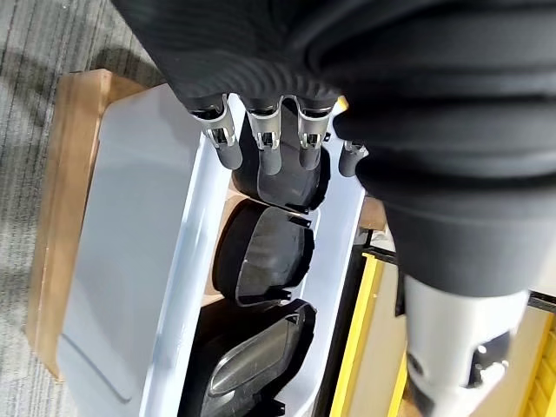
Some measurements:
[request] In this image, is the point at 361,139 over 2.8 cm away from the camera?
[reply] Yes
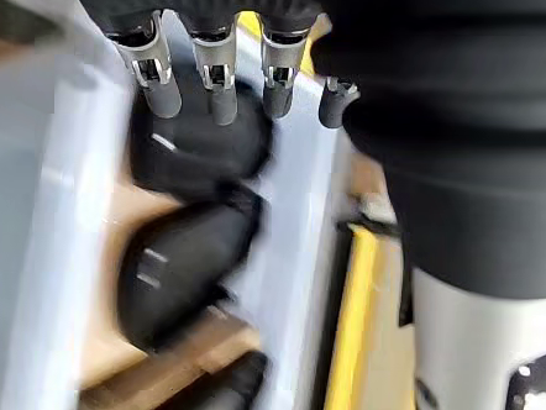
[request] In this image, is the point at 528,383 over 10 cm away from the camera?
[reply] No
